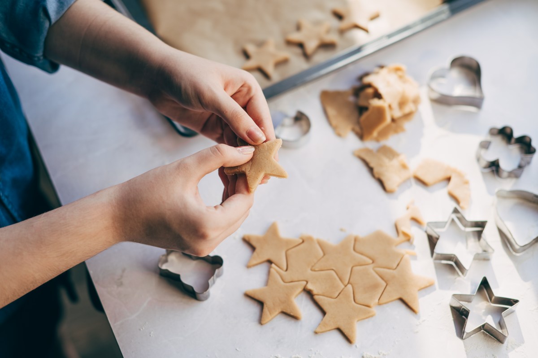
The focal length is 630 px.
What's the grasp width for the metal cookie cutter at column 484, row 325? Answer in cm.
6.2 cm.

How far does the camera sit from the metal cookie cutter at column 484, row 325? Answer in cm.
61.9 cm.

